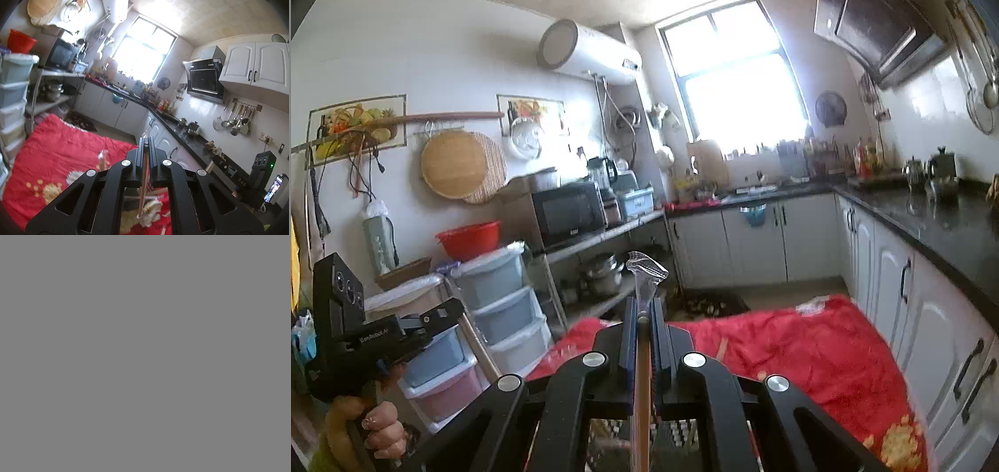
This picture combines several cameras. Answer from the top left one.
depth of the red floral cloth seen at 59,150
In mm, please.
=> 355 mm
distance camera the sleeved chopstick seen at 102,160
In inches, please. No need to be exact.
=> 10 in
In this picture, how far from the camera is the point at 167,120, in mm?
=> 1477 mm
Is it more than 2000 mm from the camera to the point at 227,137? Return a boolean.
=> false
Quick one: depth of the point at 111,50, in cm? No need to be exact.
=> 205 cm
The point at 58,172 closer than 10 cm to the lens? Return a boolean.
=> false
